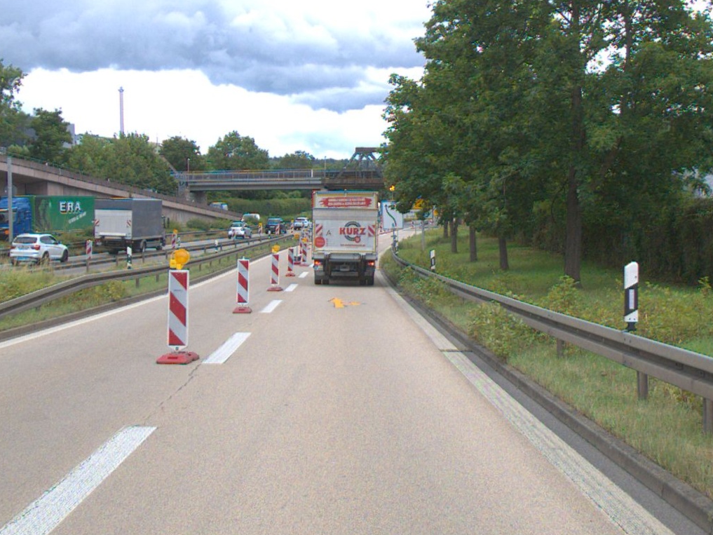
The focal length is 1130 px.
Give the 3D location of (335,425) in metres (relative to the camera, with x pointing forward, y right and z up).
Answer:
(10.53, -0.20, -1.40)

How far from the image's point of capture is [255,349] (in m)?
18.5

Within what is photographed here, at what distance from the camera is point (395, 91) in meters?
44.0

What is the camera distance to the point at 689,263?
3321 centimetres

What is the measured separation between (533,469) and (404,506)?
1636mm

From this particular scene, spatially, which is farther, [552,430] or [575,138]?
[575,138]

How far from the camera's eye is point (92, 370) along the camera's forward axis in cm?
1502

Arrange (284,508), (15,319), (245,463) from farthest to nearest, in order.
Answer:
(15,319)
(245,463)
(284,508)

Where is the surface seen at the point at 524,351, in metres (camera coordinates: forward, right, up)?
(15.62, 2.33, -1.11)

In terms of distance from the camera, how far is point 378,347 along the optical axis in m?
18.8

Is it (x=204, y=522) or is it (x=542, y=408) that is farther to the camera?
(x=542, y=408)

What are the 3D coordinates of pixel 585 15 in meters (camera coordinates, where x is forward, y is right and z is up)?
(33.59, 6.80, 7.13)

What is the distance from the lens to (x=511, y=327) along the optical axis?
15.7 metres

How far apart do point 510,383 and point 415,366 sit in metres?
2.34

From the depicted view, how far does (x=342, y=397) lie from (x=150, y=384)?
2.51 m

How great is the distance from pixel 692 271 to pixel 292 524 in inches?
1106

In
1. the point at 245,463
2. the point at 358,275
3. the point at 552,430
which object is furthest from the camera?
the point at 358,275

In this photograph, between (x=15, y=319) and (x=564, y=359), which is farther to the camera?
(x=15, y=319)

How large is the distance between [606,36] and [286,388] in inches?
702

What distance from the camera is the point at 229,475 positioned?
8158mm

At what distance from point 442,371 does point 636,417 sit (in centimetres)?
583

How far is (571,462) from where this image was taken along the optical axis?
28.7 ft

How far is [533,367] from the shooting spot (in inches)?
548
